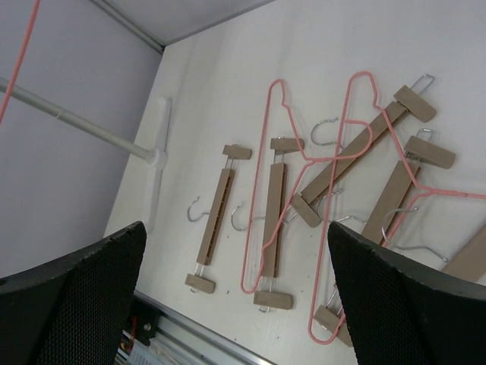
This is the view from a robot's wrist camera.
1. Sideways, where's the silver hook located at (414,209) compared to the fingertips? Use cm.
Right by 21.0 cm.
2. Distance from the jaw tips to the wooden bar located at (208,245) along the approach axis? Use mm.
190 mm.
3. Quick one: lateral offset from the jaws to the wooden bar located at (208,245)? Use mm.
Left by 60 mm.
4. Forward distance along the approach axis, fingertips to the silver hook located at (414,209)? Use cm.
12.4 cm.
